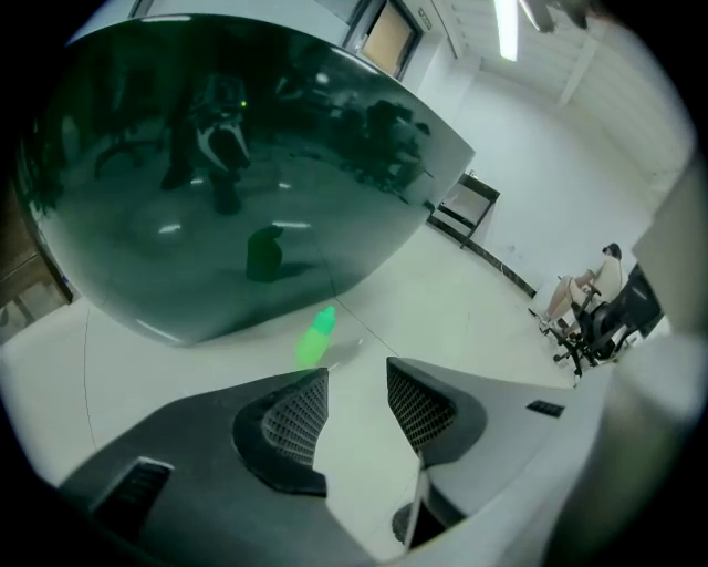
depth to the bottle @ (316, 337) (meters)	0.231
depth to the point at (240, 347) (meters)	0.327
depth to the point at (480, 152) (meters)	1.583
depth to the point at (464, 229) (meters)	2.154
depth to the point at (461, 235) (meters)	2.185
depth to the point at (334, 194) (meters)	0.214
